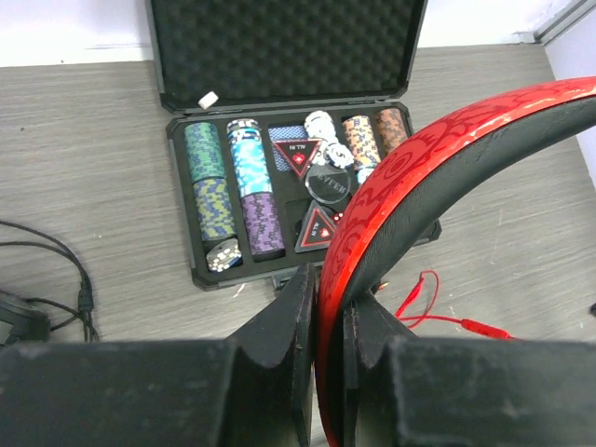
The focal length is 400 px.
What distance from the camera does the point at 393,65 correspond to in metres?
0.558

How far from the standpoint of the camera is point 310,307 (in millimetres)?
103

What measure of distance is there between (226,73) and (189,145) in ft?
0.334

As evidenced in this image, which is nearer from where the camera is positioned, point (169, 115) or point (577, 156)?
point (169, 115)

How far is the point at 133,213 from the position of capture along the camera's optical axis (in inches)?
20.17

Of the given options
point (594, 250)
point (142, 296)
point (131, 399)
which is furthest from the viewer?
point (594, 250)

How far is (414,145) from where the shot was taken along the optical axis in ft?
0.335

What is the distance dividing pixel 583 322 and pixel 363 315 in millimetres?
731

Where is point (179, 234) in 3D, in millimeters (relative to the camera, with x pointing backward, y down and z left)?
(-519, 13, 147)

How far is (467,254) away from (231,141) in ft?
1.284

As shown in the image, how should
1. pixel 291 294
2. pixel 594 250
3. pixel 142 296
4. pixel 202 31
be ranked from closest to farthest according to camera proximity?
pixel 291 294 → pixel 202 31 → pixel 142 296 → pixel 594 250

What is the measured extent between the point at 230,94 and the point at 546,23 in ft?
2.162

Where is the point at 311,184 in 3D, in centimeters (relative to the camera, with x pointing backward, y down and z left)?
(-51.0, -4.9, -1.8)

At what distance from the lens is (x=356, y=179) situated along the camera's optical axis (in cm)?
53.3

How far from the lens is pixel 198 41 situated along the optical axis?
1.538 ft

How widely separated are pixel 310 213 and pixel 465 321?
0.287 m

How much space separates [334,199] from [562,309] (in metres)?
0.444

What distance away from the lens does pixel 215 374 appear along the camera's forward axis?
0.117 feet

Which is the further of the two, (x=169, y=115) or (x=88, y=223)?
(x=169, y=115)

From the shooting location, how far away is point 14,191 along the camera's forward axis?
0.488 m

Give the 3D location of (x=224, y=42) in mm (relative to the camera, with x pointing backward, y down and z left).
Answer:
(-478, -211, 84)

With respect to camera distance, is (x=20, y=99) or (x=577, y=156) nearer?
(x=20, y=99)

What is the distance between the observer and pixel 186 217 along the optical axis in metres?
0.474
